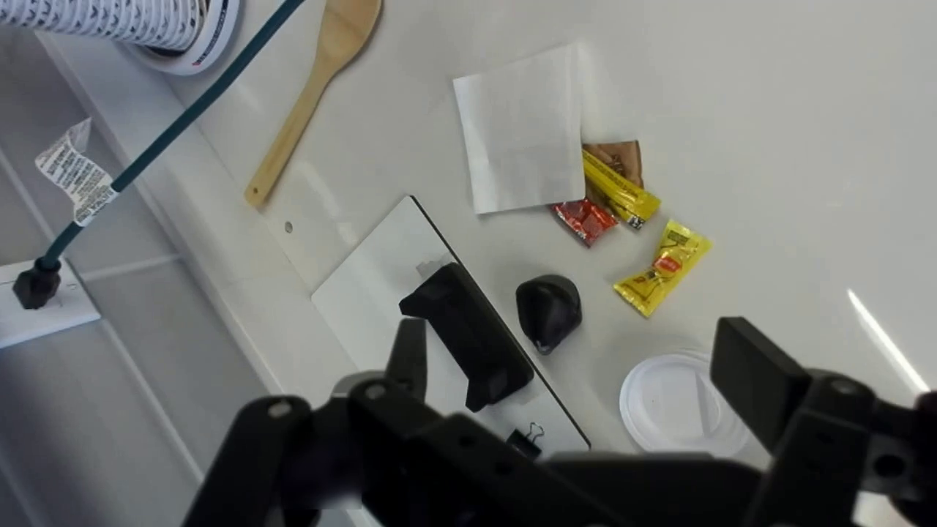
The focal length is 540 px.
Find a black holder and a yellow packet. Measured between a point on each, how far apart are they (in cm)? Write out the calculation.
Black holder: at (473, 337), depth: about 50.9 cm
Yellow packet: at (662, 267), depth: about 42.0 cm
Difference in the image plane: about 16.2 cm
Depth difference = 50.9 - 42.0 = 8.9 cm
Total distance = sqrt(difference in the image plane^2 + depth difference^2) = sqrt(16.2^2 + 8.9^2) = 18.5 cm
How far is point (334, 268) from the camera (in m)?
0.607
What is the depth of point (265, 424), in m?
0.102
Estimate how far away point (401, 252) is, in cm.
54.7
